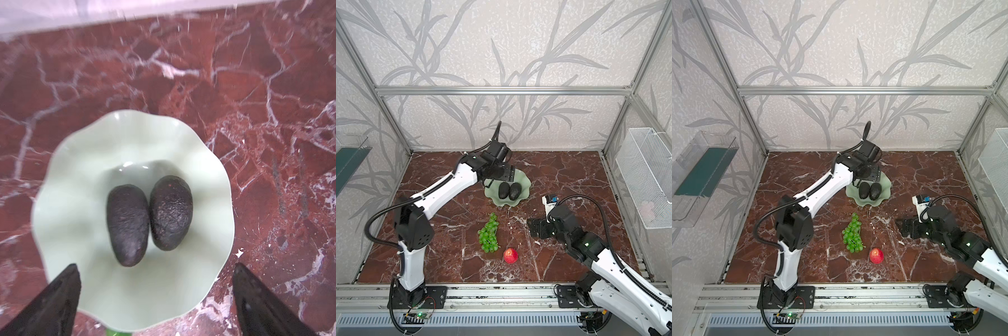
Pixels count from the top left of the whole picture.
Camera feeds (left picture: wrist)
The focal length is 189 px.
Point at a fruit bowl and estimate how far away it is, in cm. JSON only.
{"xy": [77, 204], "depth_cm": 23.9}
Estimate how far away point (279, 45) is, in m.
0.357
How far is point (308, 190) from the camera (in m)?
0.318
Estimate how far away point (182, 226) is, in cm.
23.0
